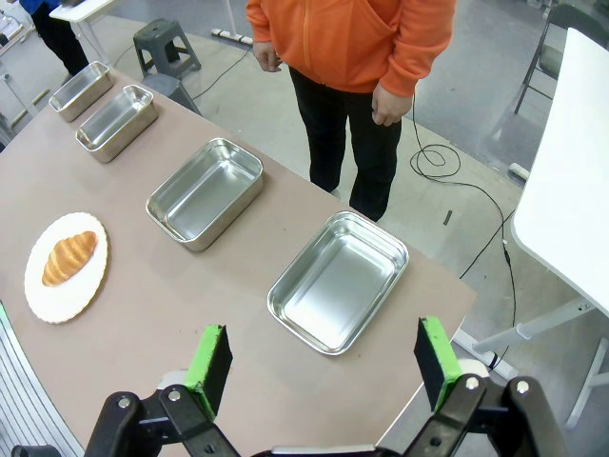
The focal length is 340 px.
distance the bread at (69, 258) to the container at (338, 280): 467 mm
the point at (77, 210) camera distance: 599 mm
the container at (338, 280) camera depth: 504 mm
